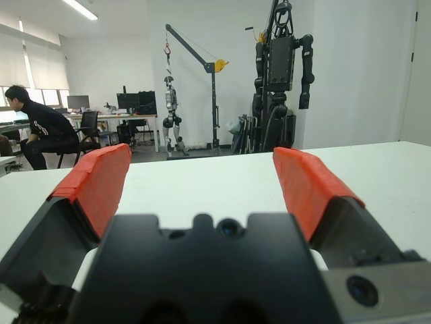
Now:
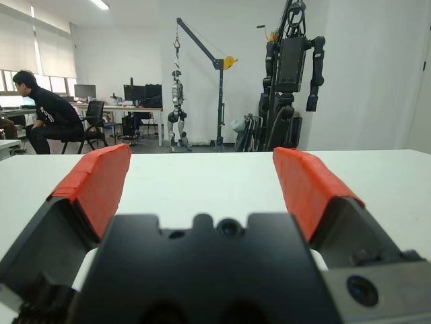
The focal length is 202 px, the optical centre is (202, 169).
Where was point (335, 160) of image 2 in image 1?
[332, 158]
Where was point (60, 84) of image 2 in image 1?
[52, 96]
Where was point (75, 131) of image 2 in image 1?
[70, 143]
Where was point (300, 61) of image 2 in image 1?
[289, 60]
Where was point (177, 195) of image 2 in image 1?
[176, 202]
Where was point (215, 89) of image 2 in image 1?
[208, 92]
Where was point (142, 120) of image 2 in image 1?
[137, 127]
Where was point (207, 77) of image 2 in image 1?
[199, 81]
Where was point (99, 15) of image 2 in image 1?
[88, 26]
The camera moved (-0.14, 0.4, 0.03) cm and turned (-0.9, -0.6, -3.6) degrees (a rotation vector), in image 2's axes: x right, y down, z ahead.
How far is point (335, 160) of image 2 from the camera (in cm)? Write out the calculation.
In image 1: (332, 158)
Lens distortion: small
Without the rotation = (332, 158) rotated by (0.9, 0.6, 3.6) degrees = (336, 163)
Parallax in y = 163 - 160 = 3 px, too small to triangulate
Depth ~ 66.2 cm
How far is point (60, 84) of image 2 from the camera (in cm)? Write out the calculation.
In image 1: (52, 96)
Lens distortion: small
Without the rotation = (52, 96) rotated by (0.9, 0.6, 3.6) degrees = (59, 84)
Parallax in x = 59 - 60 = -1 px, too small to triangulate
Depth ~ 433.8 cm
